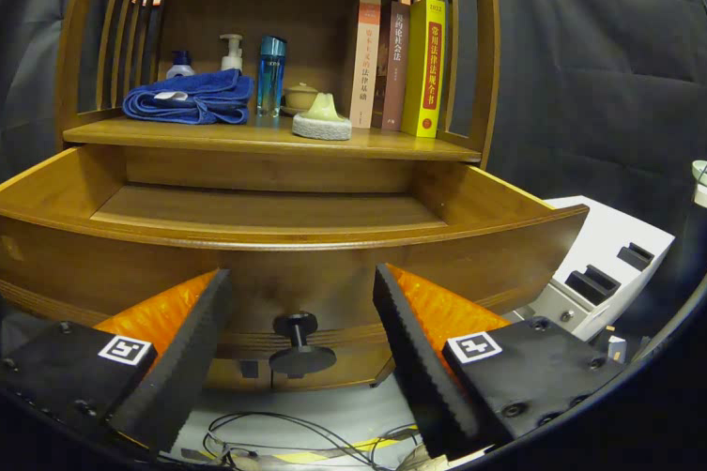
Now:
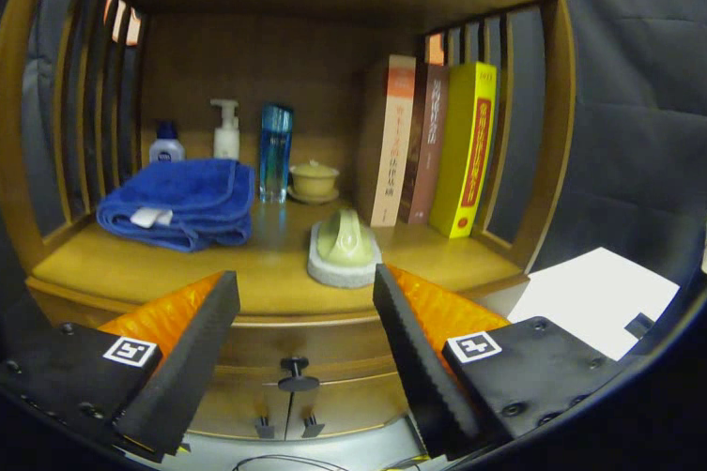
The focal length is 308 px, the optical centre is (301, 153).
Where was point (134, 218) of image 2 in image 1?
[157, 96]
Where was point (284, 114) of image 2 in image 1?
[279, 43]
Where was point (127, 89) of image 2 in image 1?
[152, 26]
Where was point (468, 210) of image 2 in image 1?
[430, 112]
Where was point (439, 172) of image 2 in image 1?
[405, 84]
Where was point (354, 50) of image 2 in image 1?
[338, 1]
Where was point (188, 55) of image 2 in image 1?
[203, 4]
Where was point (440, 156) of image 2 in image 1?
[405, 71]
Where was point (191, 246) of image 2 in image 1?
[199, 118]
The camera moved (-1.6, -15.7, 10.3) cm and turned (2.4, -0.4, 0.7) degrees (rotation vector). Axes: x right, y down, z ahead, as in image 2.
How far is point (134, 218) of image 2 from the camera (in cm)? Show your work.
Match in image 1: (157, 96)
Lens distortion: too large to triangulate
Depth ≈ 30.0 cm
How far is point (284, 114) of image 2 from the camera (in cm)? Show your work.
Match in image 1: (279, 43)
Lens distortion: too large to triangulate
Depth ≈ 49.2 cm
